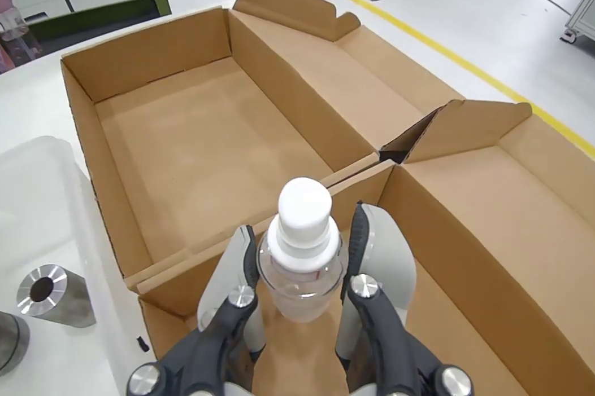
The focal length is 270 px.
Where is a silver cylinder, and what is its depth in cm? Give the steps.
Pixel: (51, 293)
Opposite edges: (52, 321), (65, 269)
Apparent size = sqrt((65 - 52)**2 + (321 - 269)**2) = 54 px
True size ~ 3.8 cm
Depth = focal length * true size / apparent size = 270 * 3.8 / 54 = 19.0 cm
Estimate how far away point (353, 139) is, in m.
0.247
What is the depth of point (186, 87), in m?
0.365
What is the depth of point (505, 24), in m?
1.938
